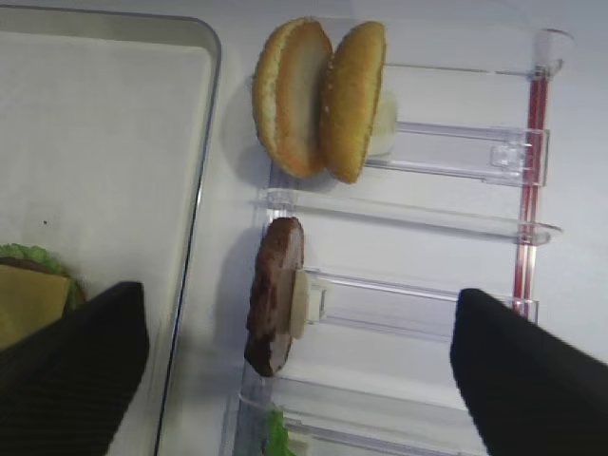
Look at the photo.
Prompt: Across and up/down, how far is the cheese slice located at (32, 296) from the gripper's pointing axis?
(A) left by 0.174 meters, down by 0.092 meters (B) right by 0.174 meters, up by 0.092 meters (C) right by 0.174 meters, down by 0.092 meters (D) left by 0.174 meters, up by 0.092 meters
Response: A

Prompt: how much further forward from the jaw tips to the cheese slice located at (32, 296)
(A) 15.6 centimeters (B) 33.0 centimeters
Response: A

